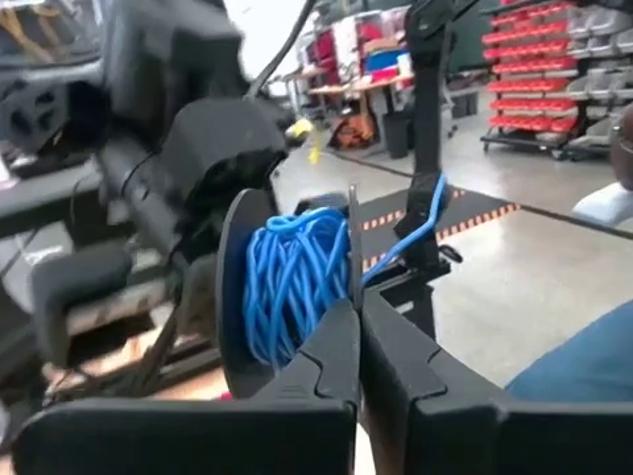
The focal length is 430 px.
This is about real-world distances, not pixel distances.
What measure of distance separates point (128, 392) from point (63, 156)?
1.375 feet

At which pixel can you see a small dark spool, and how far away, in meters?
(235,297), 0.124 meters

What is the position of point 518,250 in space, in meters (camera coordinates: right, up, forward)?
(1.075, -0.067, 2.253)

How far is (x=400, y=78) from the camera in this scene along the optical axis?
13.616 feet

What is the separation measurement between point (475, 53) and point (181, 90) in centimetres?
562.7

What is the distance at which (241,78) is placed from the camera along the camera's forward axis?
0.248 meters

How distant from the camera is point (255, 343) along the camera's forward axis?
12.4 centimetres

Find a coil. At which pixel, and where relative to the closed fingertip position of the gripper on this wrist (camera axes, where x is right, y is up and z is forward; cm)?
(296,285), offset (-1.7, 0.7, 0.9)

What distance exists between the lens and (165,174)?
8.62 inches

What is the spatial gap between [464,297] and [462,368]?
2.037 meters

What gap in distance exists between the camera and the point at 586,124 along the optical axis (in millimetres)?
3169

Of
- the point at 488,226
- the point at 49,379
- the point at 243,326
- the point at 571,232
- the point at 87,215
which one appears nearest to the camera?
the point at 243,326

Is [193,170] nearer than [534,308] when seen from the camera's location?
Yes

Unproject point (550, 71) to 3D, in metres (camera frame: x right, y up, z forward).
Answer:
(1.804, 1.275, 3.264)

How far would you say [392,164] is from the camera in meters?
4.155

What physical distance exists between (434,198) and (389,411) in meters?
0.623

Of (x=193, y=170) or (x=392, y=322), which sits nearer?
(x=392, y=322)

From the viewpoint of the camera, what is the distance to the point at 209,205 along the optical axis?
8.64 inches

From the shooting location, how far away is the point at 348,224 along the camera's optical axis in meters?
0.121
